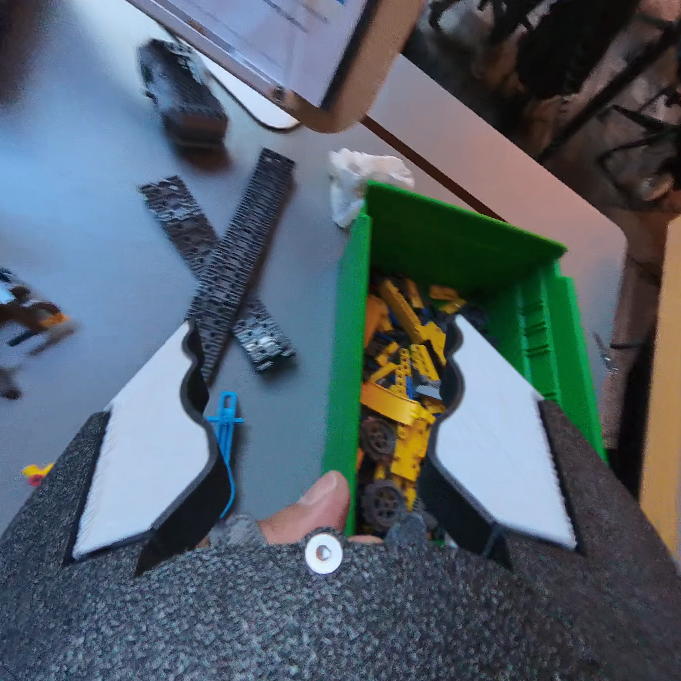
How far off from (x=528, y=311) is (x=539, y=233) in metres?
0.222

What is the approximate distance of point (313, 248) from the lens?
0.353 metres

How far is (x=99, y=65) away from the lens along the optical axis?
1.076 ft

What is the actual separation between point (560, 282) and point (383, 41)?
268 millimetres

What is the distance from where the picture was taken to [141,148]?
0.317 meters

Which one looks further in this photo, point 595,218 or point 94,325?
point 595,218

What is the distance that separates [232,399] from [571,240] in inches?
21.59

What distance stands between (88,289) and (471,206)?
1.525 ft

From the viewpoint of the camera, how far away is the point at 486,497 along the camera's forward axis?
6.5 cm

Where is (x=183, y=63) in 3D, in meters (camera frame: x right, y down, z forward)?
(-0.156, -0.271, 0.316)

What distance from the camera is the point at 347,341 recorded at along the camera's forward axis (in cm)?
25.8

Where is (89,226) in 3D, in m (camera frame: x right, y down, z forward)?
(-0.223, -0.101, 0.278)

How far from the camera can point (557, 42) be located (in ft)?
4.756

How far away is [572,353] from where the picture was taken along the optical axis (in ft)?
0.966

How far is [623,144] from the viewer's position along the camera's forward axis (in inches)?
83.70

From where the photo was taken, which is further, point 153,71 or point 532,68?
point 532,68

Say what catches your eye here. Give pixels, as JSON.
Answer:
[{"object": "green bin", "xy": [347, 337]}]

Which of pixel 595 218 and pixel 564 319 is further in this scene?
pixel 595 218
